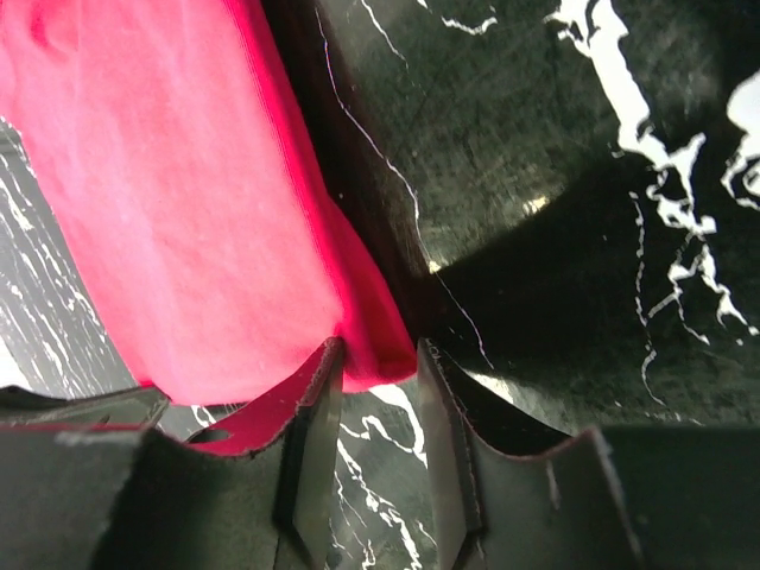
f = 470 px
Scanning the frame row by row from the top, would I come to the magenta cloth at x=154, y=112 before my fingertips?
yes
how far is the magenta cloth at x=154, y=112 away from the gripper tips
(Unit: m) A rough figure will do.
about 0.12 m
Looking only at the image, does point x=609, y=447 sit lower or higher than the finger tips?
lower
